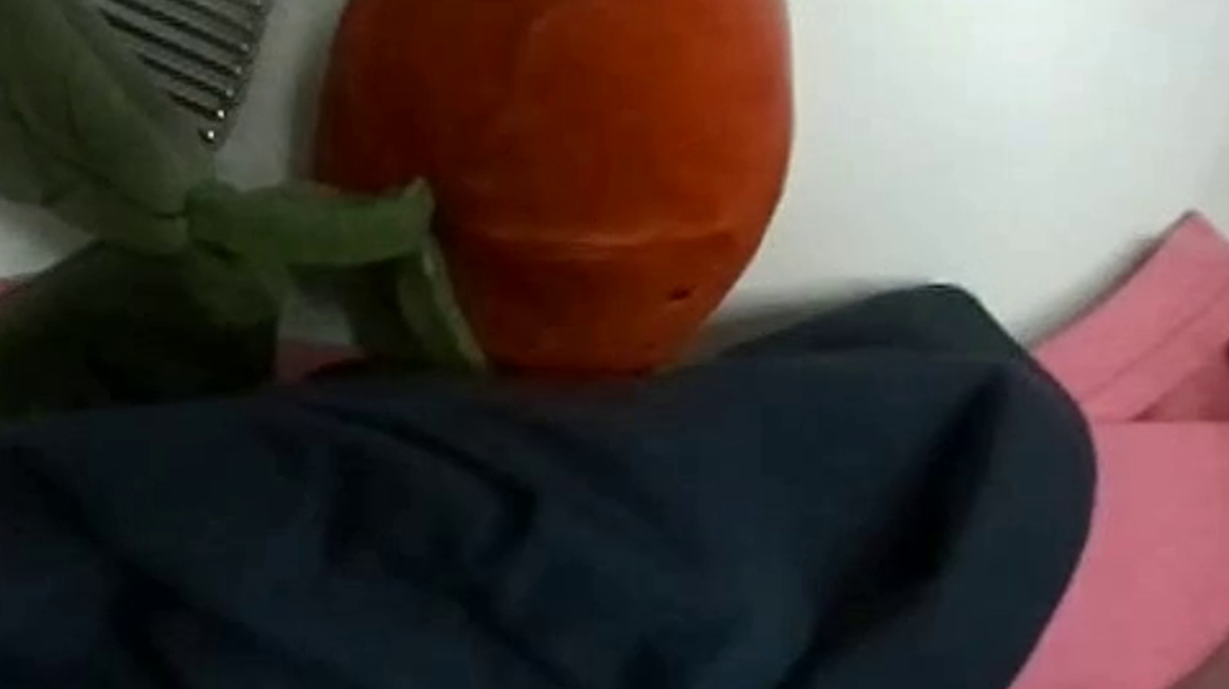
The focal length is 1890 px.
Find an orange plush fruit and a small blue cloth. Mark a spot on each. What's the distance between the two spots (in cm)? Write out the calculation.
Orange plush fruit: at (556, 83), depth: about 27.4 cm
Small blue cloth: at (510, 602), depth: about 28.8 cm
Offset in the image plane: about 7.5 cm
Depth offset = 28.8 - 27.4 = 1.4 cm
Total distance = sqrt(offset in the image plane^2 + depth offset^2) = sqrt(7.5^2 + 1.4^2) = 7.6 cm
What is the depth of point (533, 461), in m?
0.284
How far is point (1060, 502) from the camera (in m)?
0.299
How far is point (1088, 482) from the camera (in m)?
0.301
